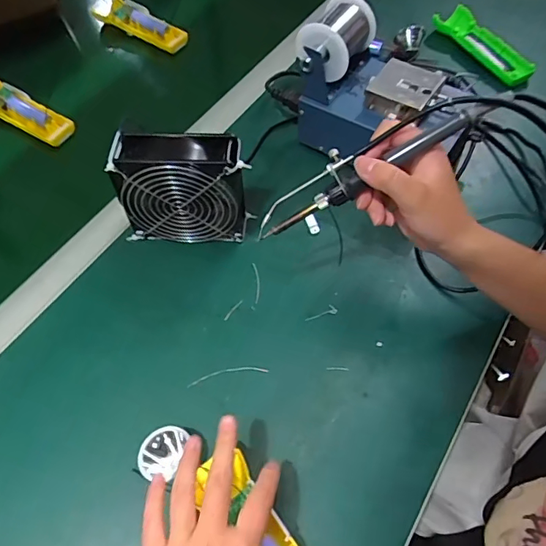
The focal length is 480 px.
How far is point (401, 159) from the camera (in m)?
0.361
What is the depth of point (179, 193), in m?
0.473
